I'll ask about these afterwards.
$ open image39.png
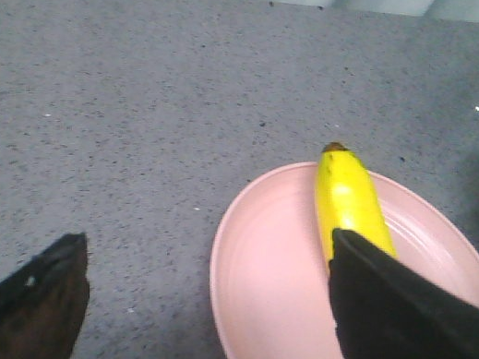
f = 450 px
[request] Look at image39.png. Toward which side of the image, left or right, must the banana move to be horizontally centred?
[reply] Left
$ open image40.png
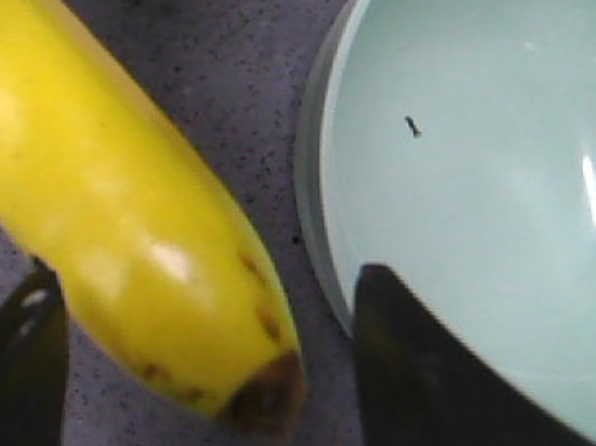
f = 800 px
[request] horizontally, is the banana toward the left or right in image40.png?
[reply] Left
